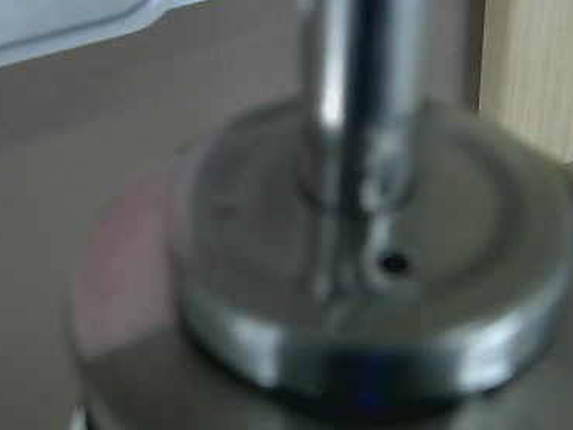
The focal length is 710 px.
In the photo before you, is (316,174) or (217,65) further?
(217,65)

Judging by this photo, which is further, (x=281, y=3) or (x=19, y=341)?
(x=19, y=341)

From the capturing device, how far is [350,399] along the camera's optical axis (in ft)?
0.303

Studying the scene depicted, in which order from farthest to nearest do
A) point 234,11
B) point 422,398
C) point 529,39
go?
point 529,39 > point 234,11 > point 422,398

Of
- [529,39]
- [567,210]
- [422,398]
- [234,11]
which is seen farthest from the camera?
[529,39]

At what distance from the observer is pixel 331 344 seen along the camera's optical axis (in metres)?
0.091

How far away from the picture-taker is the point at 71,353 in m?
0.303

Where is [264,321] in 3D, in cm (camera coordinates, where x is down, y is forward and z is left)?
(1.4, 9.4, 0.3)

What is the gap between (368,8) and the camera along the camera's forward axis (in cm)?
8.8

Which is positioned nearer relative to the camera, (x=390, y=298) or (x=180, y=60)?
(x=390, y=298)

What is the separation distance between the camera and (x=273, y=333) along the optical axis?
93 millimetres

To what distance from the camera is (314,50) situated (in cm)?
9.6

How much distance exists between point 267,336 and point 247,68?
180 mm

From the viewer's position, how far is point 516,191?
0.372ft

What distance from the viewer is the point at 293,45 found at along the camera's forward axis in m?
0.261

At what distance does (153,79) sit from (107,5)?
5.8 centimetres

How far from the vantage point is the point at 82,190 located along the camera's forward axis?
0.858 ft

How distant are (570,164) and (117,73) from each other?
0.751 ft

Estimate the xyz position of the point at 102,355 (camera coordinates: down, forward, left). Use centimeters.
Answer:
(2.0, 10.0, 2.6)

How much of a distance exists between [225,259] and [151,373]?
0.019m

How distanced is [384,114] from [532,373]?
4.1 cm

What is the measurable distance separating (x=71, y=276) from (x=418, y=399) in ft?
0.703

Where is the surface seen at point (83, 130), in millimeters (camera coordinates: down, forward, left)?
(-30, 248, 72)
